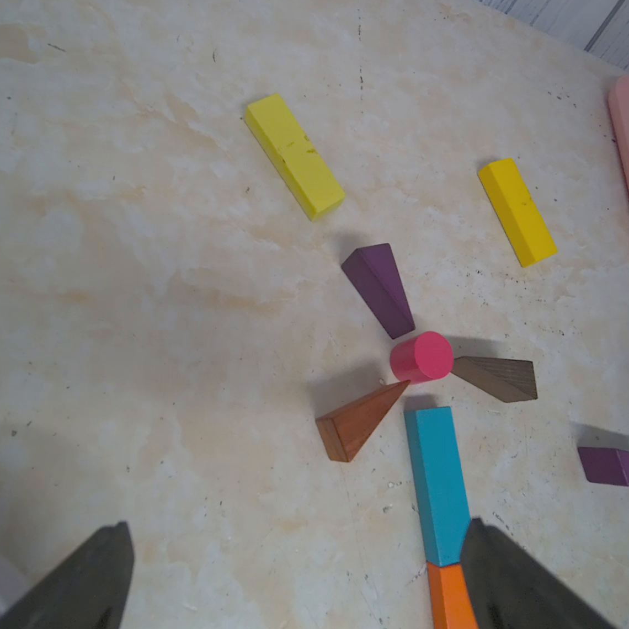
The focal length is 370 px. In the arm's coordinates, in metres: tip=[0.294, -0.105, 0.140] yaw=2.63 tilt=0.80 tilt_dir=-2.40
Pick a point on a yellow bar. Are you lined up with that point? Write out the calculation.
Yellow bar: pixel (309, 177)
Going straight down, the gripper lands at: (218, 485)
Error right in the image ≈ 0.053 m
Error up in the image ≈ 0.191 m
Image right, in the arm's axes = (cos(yaw), sin(yaw)) = (cos(2.63), sin(2.63)) = (-0.872, 0.490)
Image up, in the arm's axes = (-sin(yaw), cos(yaw)) = (-0.490, -0.872)
Move = error right · image right + error up · image up = 0.053 · (-0.872, 0.490) + 0.191 · (-0.490, -0.872) = (-0.140, -0.141) m
New position = tip + move = (0.294, -0.105) + (-0.140, -0.141) = (0.154, -0.246) m
Distance to move = √((-0.140)² + (-0.141)²) = 0.199 m
Lined up (within 0.02 m)? 0.199 ≥ 0.02, so no
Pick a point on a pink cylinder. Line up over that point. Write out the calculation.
Pink cylinder: pixel (423, 357)
Going straight down, the gripper lands at: (218, 485)
Error right in the image ≈ 0.123 m
Error up in the image ≈ 0.071 m
Image right, in the arm's axes = (cos(yaw), sin(yaw)) = (cos(2.63), sin(2.63)) = (-0.872, 0.490)
Image up, in the arm's axes = (-sin(yaw), cos(yaw)) = (-0.490, -0.872)
Move = error right · image right + error up · image up = 0.123 · (-0.872, 0.490) + 0.071 · (-0.490, -0.872) = (-0.142, -0.002) m
New position = tip + move = (0.294, -0.105) + (-0.142, -0.002) = (0.152, -0.107) m
Distance to move = √((-0.142)² + (-0.002)²) = 0.142 m
Already lined up (within 0.02 m)? 0.142 ≥ 0.02, so no
